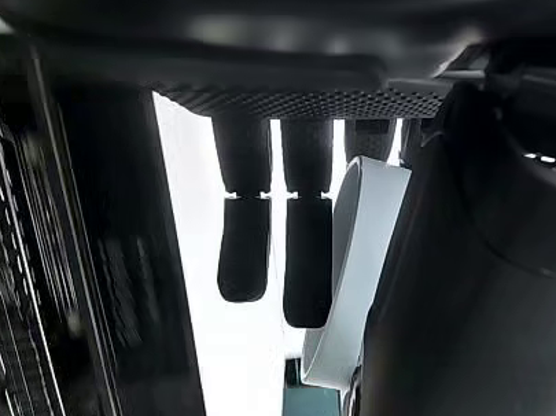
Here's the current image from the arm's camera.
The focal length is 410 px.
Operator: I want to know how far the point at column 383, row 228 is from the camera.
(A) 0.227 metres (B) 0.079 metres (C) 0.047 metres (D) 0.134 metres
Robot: D
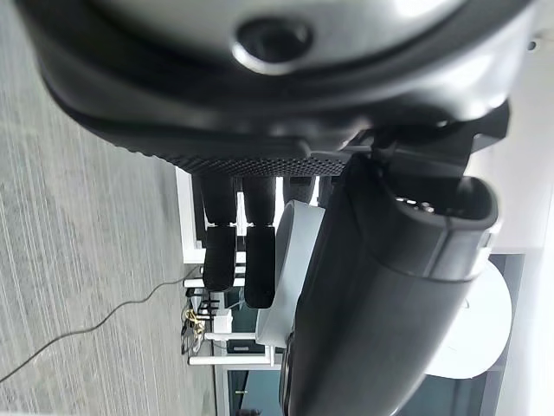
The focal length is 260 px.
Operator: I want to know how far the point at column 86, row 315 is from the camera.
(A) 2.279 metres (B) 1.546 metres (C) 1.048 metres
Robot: C
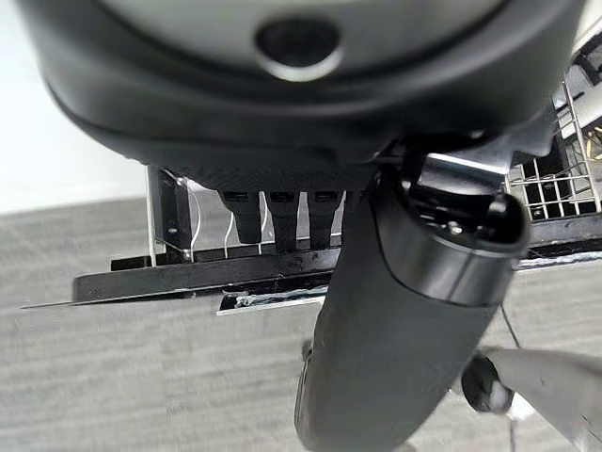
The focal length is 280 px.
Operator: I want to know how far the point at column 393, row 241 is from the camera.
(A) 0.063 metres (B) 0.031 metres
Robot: A
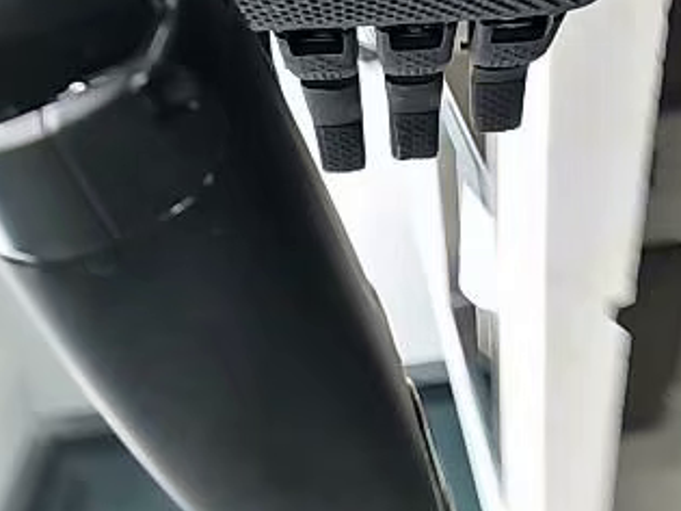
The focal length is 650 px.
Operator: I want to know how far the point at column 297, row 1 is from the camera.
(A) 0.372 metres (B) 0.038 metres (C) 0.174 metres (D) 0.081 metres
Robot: D
